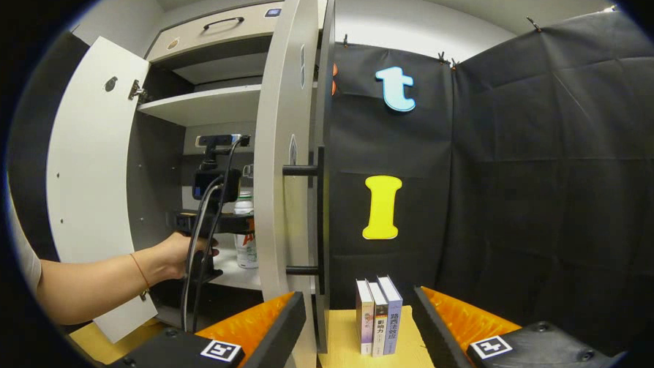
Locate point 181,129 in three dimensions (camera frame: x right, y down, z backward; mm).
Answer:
(-523, -218, -696)

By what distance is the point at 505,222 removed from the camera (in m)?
0.670

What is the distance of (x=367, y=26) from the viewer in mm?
1095

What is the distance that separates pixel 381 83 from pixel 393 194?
0.600 meters

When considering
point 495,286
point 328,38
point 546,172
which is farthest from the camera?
point 495,286

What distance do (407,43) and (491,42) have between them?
0.878 metres

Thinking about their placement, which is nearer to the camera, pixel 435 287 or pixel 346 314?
pixel 346 314

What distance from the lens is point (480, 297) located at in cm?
69.5

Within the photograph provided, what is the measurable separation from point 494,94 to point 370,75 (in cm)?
59.2

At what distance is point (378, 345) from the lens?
0.484 m

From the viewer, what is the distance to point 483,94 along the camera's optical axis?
2.715 feet

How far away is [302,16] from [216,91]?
332 millimetres

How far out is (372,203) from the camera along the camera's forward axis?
3.204 feet

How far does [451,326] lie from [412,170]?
96.7 centimetres

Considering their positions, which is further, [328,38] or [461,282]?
[461,282]

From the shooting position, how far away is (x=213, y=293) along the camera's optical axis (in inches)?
24.25

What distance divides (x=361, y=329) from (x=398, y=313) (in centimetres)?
11.8

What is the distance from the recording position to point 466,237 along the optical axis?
0.842 m

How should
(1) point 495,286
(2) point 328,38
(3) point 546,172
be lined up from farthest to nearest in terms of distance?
(1) point 495,286
(3) point 546,172
(2) point 328,38

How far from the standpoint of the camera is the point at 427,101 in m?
1.007

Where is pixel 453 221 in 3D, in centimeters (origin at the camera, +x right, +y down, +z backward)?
(56.7, 19.2, -93.9)

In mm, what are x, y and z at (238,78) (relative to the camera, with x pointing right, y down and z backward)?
(-319, -415, -709)

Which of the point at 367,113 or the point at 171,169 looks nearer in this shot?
the point at 171,169
